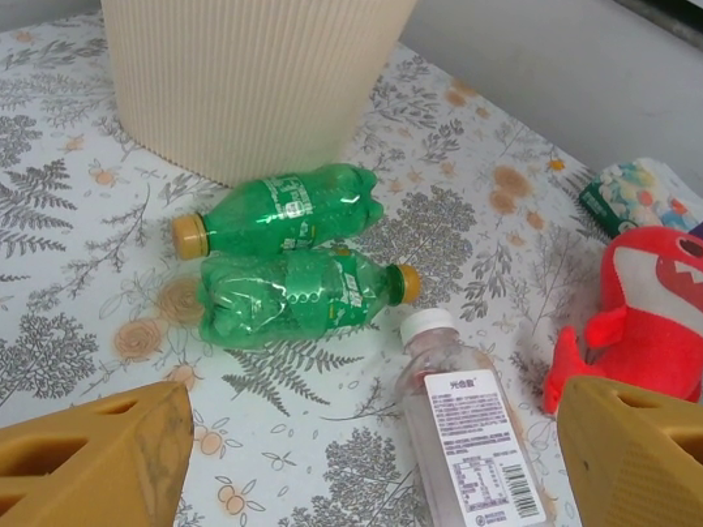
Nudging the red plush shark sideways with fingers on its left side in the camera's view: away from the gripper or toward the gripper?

away from the gripper

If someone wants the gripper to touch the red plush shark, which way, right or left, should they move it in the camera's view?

right

